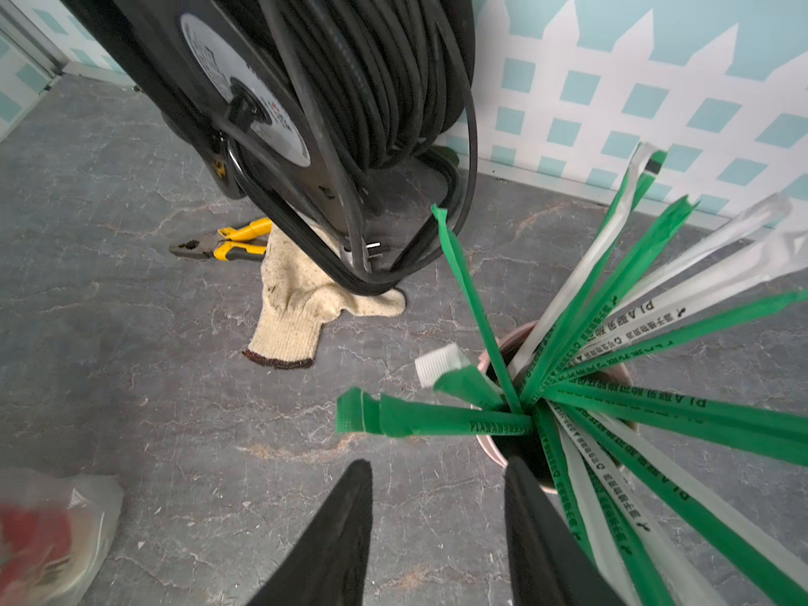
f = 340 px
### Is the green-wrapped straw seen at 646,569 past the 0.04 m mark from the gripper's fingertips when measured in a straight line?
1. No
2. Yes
2

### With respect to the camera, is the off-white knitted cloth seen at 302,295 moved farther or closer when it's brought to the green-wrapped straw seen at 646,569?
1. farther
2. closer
2

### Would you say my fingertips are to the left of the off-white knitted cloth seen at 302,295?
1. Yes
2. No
2

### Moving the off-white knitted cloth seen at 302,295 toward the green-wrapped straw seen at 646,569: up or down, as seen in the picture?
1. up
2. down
2

